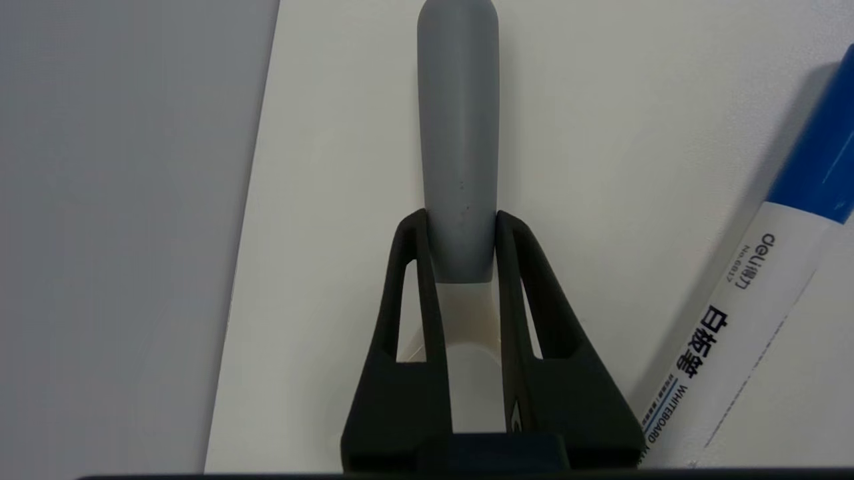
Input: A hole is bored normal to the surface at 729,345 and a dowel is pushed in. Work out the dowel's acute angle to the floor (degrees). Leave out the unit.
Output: 78
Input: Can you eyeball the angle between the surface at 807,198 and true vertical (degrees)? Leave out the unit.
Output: 77
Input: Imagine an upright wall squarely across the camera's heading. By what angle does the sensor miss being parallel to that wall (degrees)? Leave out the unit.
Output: 61
